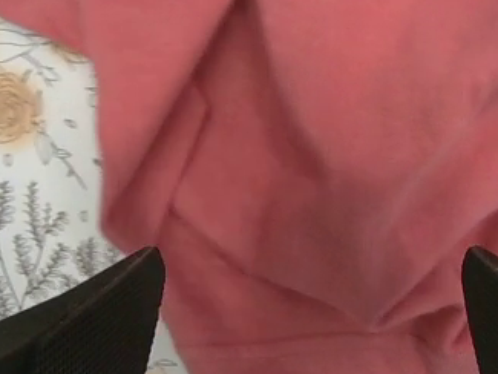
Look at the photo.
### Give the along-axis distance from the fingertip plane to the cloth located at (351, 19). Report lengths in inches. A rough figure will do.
3

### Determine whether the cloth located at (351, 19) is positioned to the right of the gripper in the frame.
Yep.

